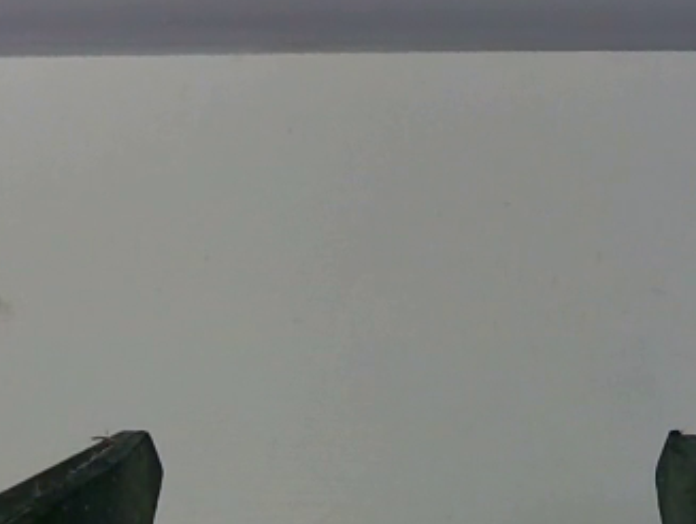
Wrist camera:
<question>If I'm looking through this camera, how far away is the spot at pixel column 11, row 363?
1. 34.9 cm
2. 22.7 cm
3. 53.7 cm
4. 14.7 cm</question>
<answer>3.</answer>
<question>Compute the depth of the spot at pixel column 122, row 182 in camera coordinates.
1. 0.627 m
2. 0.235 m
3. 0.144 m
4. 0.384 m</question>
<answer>1.</answer>
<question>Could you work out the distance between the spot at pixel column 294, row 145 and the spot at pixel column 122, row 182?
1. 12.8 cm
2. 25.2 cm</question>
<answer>1.</answer>
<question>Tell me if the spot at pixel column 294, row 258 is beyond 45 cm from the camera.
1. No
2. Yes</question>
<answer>2.</answer>
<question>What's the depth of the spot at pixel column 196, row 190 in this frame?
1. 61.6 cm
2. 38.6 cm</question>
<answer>1.</answer>
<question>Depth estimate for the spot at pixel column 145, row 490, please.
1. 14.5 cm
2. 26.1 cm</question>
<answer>1.</answer>
